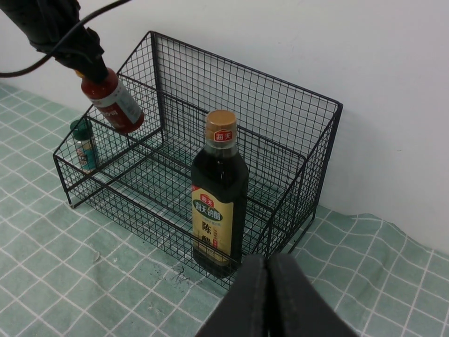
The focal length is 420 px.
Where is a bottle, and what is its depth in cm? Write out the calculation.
Pixel: (111, 98)
Edges: (96, 108), (124, 85)
Span in the image = √((124 - 96)² + (108 - 85)²) = 36 px
True span ≈ 5.0 cm
Distance from the camera = focal length × true span / span in the image = 420 × 5.0 / 36 = 58.3 cm
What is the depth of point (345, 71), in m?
0.61
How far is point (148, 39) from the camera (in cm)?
74.5
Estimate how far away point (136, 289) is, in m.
0.62
